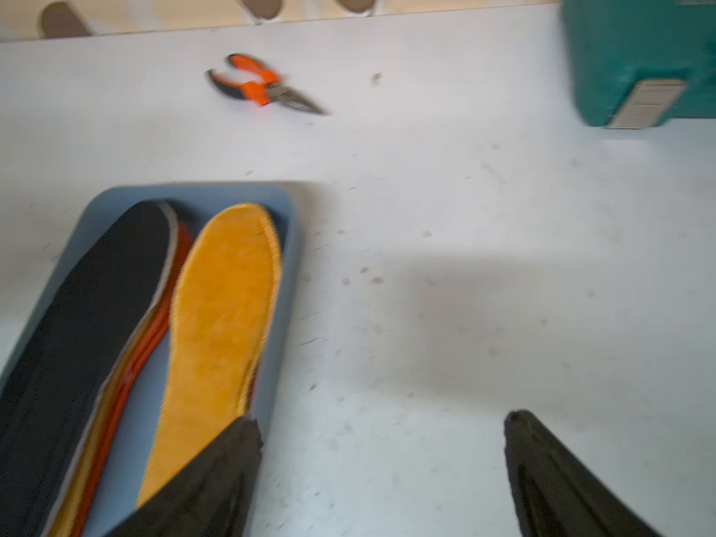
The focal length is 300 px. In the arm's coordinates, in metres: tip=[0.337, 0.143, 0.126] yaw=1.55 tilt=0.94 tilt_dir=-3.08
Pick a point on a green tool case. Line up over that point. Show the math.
Green tool case: pixel (664, 58)
Where the gripper would land: (398, 430)
Gap right in the picture ≈ 0.214 m
Gap up in the picture ≈ 0.242 m
Picture right, in the arm's axes = (cos(yaw), sin(yaw)) = (cos(1.55), sin(1.55)) = (0.021, 1.000)
Picture up, in the arm's axes = (-sin(yaw), cos(yaw)) = (-1.000, 0.021)
Move = gap right * picture right + gap up * picture up = 0.214 * (0.021, 1.000) + 0.242 * (-1.000, 0.021) = (-0.238, 0.219) m
Goal = tip + move = (0.337, 0.143) + (-0.238, 0.219) = (0.099, 0.362) m
Length of the move = sqrt((-0.238)^2 + 0.219^2) = 0.323 m
Lined up before moving (within 0.02 m)? 0.323 >= 0.02, so no
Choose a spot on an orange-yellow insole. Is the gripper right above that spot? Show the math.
Orange-yellow insole: pixel (226, 291)
Where the gripper would land: (398, 430)
Gap right in the picture ≈ -0.119 m
Gap up in the picture ≈ 0.081 m
Picture right, in the arm's axes = (cos(yaw), sin(yaw)) = (cos(1.55), sin(1.55)) = (0.021, 1.000)
Picture up, in the arm's axes = (-sin(yaw), cos(yaw)) = (-1.000, 0.021)
Move = gap right * picture right + gap up * picture up = -0.119 * (0.021, 1.000) + 0.081 * (-1.000, 0.021) = (-0.083, -0.117) m
Goal = tip + move = (0.337, 0.143) + (-0.083, -0.117) = (0.254, 0.026) m
Length of the move = sqrt((-0.083)^2 + (-0.117)^2) = 0.143 m
Lined up (within 0.02 m)? 0.143 >= 0.02, so no
